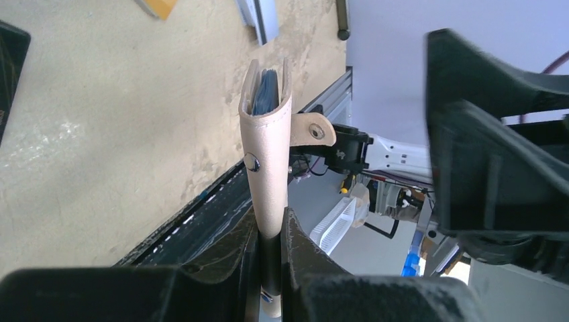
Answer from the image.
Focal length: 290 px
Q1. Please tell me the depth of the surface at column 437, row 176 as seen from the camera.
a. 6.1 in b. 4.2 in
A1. a

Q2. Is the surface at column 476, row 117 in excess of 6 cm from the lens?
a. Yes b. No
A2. a

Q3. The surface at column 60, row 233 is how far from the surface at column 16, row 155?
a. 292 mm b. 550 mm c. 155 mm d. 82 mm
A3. d

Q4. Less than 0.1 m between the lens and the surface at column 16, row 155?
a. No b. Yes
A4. a

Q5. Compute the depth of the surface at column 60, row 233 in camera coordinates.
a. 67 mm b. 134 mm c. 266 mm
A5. c

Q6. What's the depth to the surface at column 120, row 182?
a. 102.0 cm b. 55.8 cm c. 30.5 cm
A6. c

